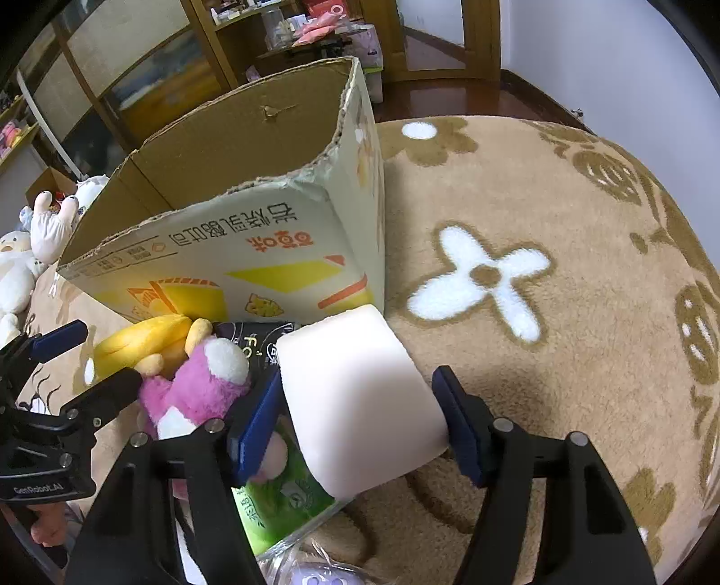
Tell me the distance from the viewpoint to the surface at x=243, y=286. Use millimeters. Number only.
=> 128
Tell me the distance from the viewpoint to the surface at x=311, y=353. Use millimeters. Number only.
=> 109
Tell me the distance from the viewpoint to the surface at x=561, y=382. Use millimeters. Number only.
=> 119
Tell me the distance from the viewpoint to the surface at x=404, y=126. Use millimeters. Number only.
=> 252
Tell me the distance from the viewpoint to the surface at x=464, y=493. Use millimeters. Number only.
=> 106
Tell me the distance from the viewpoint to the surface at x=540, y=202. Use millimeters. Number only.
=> 173
